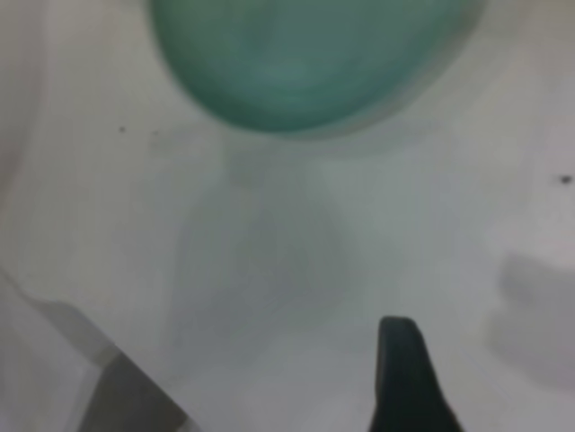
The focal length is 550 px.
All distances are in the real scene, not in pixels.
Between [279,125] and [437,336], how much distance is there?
145mm

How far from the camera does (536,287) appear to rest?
260 millimetres

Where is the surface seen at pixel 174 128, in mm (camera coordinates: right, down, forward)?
(-73, -62, 369)

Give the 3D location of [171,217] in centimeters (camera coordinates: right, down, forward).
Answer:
(-7.5, -0.2, 36.8)

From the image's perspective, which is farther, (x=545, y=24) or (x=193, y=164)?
(x=193, y=164)

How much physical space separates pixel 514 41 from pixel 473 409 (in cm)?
18.1

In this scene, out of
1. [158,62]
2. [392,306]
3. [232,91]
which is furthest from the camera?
[158,62]

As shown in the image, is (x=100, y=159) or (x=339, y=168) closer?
(x=339, y=168)

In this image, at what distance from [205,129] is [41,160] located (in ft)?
0.52

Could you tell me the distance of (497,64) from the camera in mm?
272

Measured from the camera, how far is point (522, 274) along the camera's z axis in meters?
0.26

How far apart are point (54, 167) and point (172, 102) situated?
0.12 m

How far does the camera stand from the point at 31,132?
439 mm

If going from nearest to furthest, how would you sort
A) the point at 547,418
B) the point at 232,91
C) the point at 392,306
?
the point at 547,418
the point at 392,306
the point at 232,91

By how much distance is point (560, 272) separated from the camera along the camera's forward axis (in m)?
0.26

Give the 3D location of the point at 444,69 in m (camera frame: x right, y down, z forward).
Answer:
(0.083, -0.078, 0.284)

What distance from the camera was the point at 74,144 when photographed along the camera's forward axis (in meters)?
0.41

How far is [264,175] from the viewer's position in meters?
0.33

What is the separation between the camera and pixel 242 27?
1.105ft

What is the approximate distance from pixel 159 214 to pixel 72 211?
0.09m

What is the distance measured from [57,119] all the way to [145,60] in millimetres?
94

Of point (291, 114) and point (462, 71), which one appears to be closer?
point (462, 71)

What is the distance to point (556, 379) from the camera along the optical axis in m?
0.26
